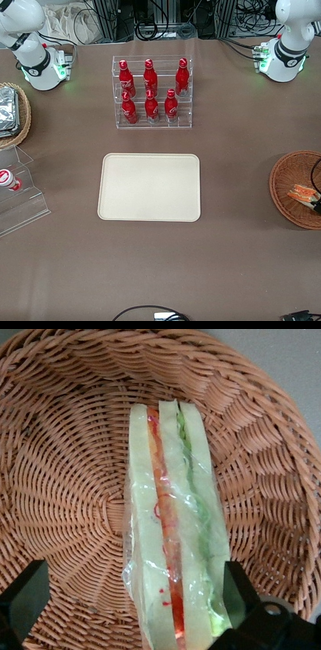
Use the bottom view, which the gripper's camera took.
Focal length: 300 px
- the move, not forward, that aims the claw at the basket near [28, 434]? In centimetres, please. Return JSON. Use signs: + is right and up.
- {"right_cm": -9.7, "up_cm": 6.7}
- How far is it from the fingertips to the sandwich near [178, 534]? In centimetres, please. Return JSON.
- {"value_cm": 2.8}
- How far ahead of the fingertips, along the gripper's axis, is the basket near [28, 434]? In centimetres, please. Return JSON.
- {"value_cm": 9.8}
